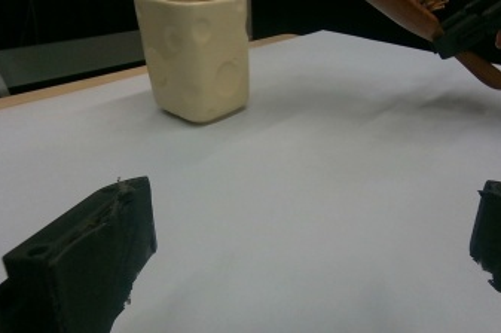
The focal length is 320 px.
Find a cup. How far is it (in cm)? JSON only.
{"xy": [194, 57], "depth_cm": 27.9}
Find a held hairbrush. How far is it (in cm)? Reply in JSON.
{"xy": [480, 67], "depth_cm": 32.1}
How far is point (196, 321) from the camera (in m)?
0.16
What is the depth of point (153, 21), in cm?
27.9
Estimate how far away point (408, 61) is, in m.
0.53
